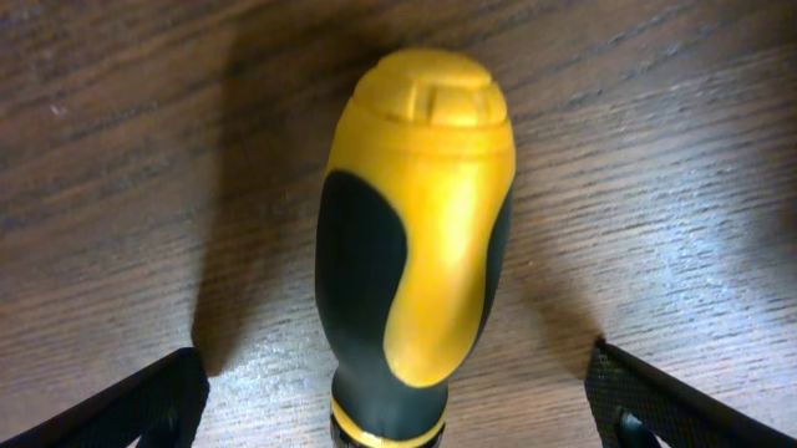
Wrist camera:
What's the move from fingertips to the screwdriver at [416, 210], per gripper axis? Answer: right 0.3 cm, up 5.2 cm, back 2.5 cm
